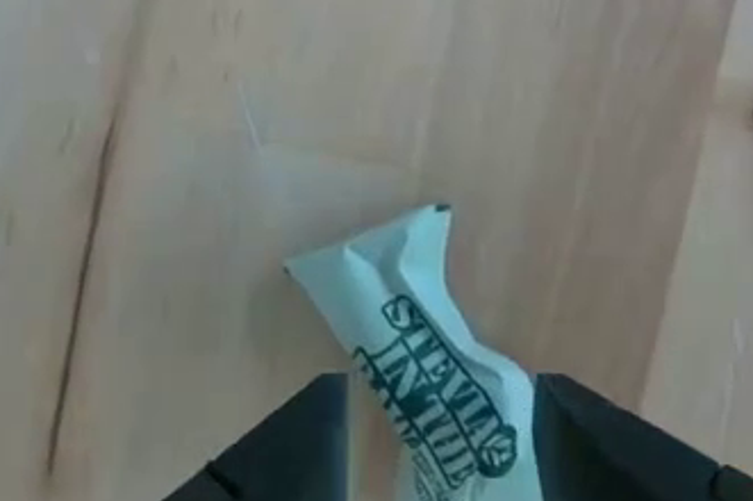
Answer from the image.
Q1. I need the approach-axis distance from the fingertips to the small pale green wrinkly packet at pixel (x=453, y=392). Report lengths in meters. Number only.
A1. 0.006

